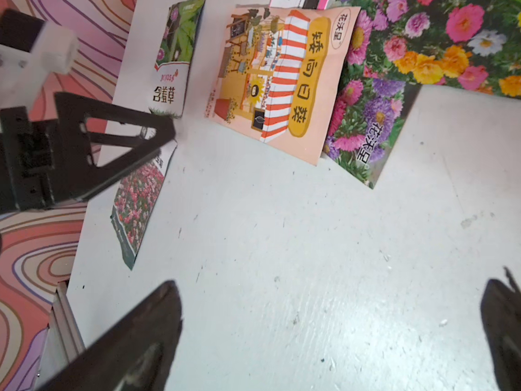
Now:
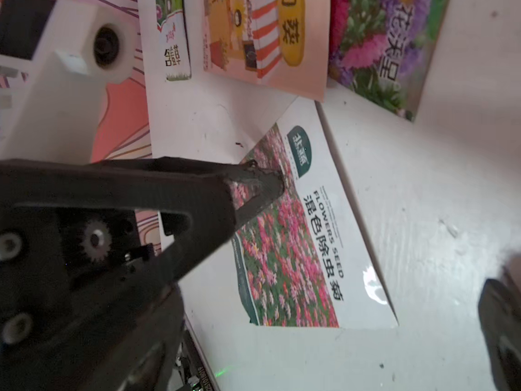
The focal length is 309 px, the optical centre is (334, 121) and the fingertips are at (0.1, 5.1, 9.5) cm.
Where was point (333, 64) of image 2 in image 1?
[326, 143]
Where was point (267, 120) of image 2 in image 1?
[261, 169]
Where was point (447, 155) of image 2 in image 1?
[389, 211]
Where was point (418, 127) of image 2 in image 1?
[375, 193]
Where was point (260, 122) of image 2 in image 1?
[254, 169]
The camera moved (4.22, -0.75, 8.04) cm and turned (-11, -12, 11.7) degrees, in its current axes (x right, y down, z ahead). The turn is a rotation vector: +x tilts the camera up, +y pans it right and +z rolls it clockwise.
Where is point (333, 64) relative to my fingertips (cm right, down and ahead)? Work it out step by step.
Same point in image 1: (326, 143)
Lens distortion: small
Corrected for the turn = (326, 143) rotated by (11, 12, -11.7) degrees = (390, 78)
Shift in x = 390 − 333 = 57 px
Pixels from centre = 390 − 334 = 56 px
Depth = (focal length × move right − pixels from centre × move ahead) ÷ shift = (309 × 4.22 − 56 × 8.04) ÷ 57 = (1303.98 − 450.24) ÷ 57 = 853.74 ÷ 57 = 15.0 cm
Right of the camera ≈ -0.1 cm
Down from the camera ≈ -2.6 cm
From the fingertips = (right, down, depth) − fingertips = (-0.1, -2.6, 15.0) − (0.1, 5.1, 9.5) = (-0.2, -7.7, 5.5) cm
Between the fingers? no
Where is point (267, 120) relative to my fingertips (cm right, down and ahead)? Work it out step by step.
Same point in image 1: (261, 169)
Lens distortion: small
Corrected for the turn = (261, 169) rotated by (11, 12, -11.7) degrees = (332, 116)
Shift in x = 332 − 267 = 65 px
Pixels from centre = 332 − 334 = -2 px
Depth = (focal length × move right − pixels from centre × move ahead) ÷ shift = (309 × 4.22 − (-2) × 8.04) ÷ 65 = (1303.98 − (-16.08)) ÷ 65 = 1320.06 ÷ 65 = 20.3 cm
Right of the camera = (x − centre x) × depth ÷ focal length = (267 − 334) × 20.3 ÷ 309 = -4.4 cm
Down from the camera = (y − centre y) × depth ÷ focal length = (120 − 121) × 20.3 ÷ 309 = -0.1 cm
From the fingertips = (right, down, depth) − fingertips = (-4.4, -0.1, 20.3) − (0.1, 5.1, 9.5) = (-4.5, -5.2, 10.8) cm
Between the fingers? no
